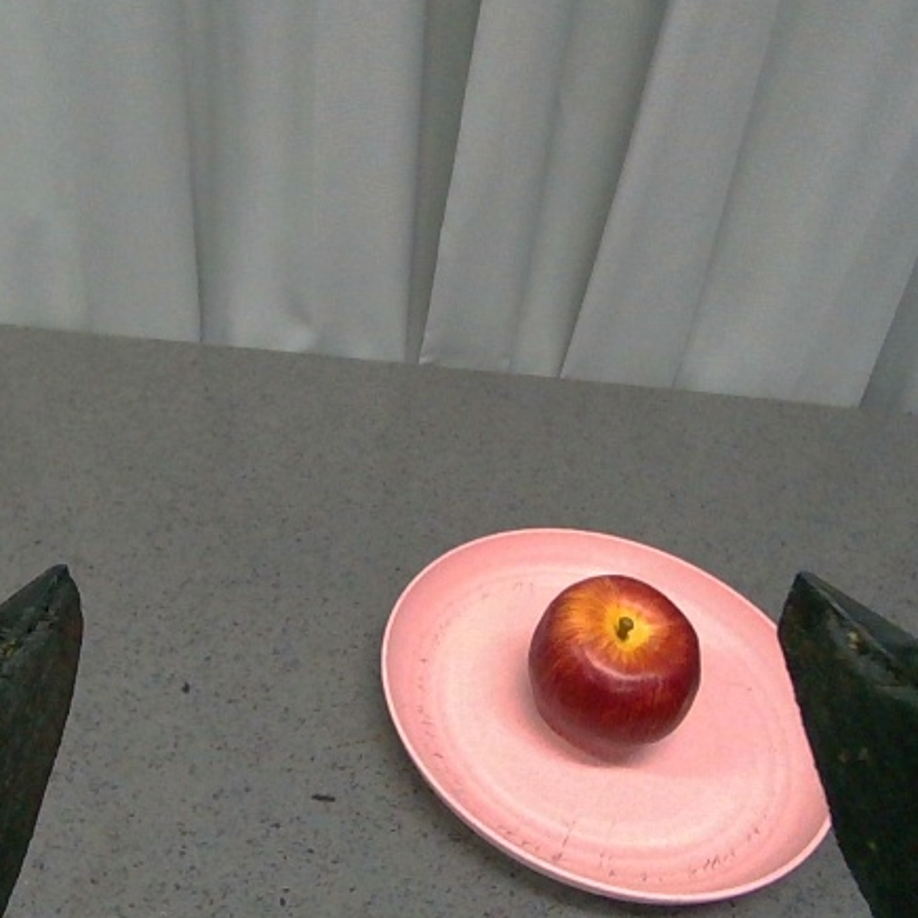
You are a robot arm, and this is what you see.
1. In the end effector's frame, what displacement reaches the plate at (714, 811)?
16.3 cm right, 27.8 cm down, 17.3 cm forward
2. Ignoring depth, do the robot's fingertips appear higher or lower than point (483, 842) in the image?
Higher
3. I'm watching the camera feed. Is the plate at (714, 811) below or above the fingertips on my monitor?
Below
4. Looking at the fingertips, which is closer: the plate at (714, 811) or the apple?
The apple
